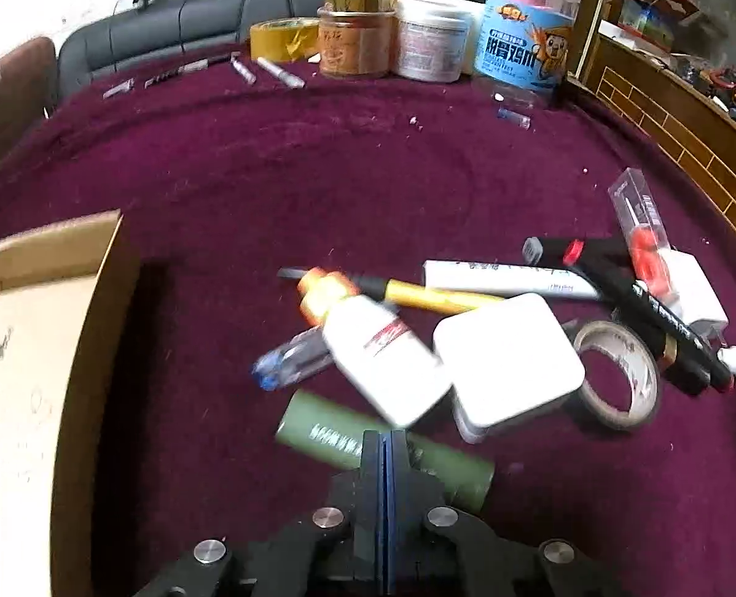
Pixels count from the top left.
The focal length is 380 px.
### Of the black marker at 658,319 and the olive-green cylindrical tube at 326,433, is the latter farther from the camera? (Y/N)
N

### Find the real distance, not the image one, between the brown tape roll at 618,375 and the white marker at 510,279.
7.8 centimetres

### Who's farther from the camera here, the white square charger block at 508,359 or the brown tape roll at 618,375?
the brown tape roll

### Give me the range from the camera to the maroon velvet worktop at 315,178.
23.8 centimetres

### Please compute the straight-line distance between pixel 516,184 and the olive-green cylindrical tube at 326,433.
22.3 centimetres

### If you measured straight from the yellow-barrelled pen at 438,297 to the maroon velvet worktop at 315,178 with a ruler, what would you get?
12.4 centimetres

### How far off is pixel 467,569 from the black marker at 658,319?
17.9 centimetres

